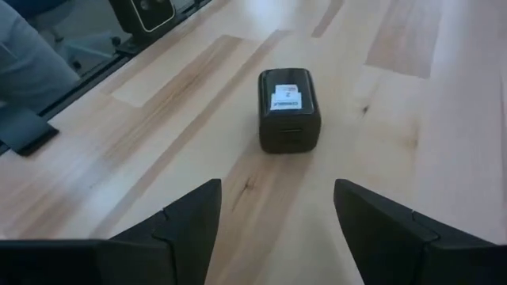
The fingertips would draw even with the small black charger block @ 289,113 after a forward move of 3.0 centimeters.
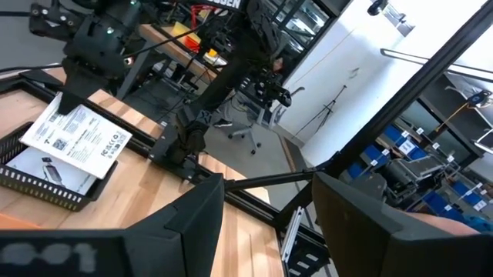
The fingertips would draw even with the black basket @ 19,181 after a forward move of 22.0 centimeters.
